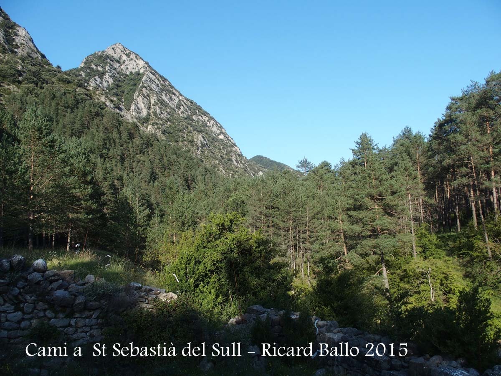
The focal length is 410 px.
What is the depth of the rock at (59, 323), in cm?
670.0
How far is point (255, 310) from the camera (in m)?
7.63
